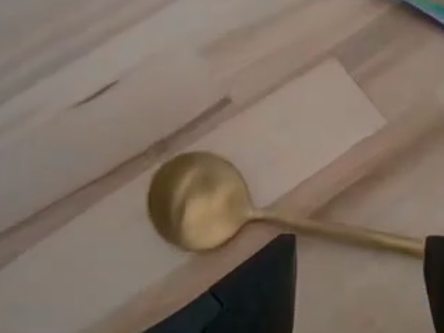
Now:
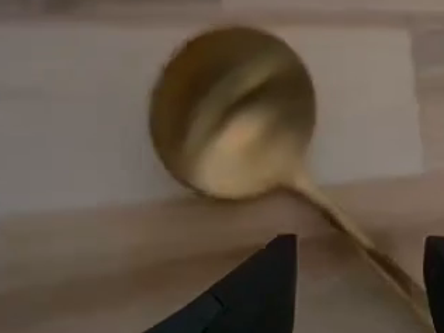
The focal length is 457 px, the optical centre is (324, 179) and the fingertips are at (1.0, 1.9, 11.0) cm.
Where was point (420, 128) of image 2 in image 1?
[371, 100]
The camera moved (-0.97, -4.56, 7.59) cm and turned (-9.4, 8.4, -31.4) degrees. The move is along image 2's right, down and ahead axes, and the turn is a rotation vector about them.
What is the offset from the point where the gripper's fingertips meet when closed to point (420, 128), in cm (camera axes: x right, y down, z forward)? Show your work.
Same point in image 1: (371, 100)
Lens distortion: small
With the camera's turn undone = (371, 100) rotated by (9.4, -8.4, 31.4) degrees = (363, 44)
Disparity in y = 44 − 128 = -84 px
Pixels from centre = 44 − 179 = -135 px
Depth = (focal length × move down − pixels from centre × move ahead) ÷ disparity = (457 × (-4.56) − (-135) × 7.59) ÷ (-84) = (-2083.92 − (-1024.65)) ÷ (-84) = -1059.27 ÷ (-84) = 12.6 cm
Right of the camera = (x − centre x) × depth ÷ focal length = (420 − 324) × 12.6 ÷ 457 = 2.6 cm
Down from the camera = (y − centre y) × depth ÷ focal length = (128 − 179) × 12.6 ÷ 457 = -1.4 cm
From the fingertips = (right, down, depth) − fingertips = (2.6, -1.4, 12.6) − (1.0, 1.9, 11.0) = (1.6, -3.3, 1.6) cm
If I closed now, would that point be between the fingertips? no
